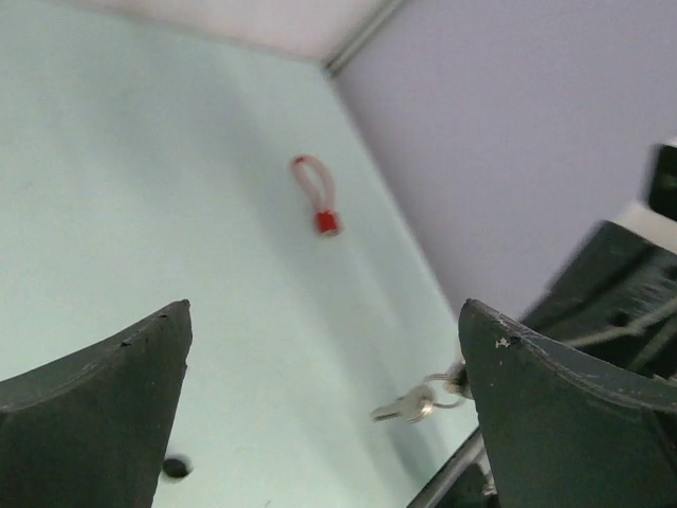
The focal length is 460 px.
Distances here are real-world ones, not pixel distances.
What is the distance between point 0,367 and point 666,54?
0.824 meters

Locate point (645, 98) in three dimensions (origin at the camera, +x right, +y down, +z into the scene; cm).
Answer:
(42.5, -21.4, 63.3)

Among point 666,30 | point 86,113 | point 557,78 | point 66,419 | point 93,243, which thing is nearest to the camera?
point 66,419

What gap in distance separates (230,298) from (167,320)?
14.88 inches

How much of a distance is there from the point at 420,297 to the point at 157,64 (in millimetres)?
518

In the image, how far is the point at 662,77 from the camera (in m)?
0.618

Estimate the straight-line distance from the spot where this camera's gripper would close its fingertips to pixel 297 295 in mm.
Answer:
423

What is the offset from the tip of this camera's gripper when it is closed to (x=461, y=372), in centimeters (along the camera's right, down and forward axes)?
(5.8, 3.2, 5.1)

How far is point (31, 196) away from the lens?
1.307 feet

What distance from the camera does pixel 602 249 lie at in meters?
0.235

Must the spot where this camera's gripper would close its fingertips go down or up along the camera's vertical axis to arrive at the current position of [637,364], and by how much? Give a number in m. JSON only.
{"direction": "down", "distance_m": 0.030}

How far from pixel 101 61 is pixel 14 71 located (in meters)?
0.102

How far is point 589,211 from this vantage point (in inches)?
27.31

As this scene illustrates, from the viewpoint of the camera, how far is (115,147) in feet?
1.581

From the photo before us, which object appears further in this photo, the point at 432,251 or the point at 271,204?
the point at 432,251

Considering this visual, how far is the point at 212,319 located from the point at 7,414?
41.8 centimetres

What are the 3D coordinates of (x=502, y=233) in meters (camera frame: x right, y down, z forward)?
(0.279, -0.035, 0.778)

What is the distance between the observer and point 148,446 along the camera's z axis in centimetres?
11.3

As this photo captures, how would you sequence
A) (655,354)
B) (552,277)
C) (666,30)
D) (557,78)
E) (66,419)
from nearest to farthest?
(66,419), (655,354), (666,30), (557,78), (552,277)

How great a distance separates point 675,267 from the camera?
0.221 metres

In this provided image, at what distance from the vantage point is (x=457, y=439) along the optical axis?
65.8cm

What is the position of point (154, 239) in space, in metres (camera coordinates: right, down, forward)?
(-0.190, -0.015, 0.466)

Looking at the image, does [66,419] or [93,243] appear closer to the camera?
[66,419]

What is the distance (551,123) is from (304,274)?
45.4 centimetres

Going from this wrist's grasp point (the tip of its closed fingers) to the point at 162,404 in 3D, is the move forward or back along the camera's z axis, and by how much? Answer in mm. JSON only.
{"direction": "back", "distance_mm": 28}

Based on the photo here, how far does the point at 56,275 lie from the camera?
383 millimetres
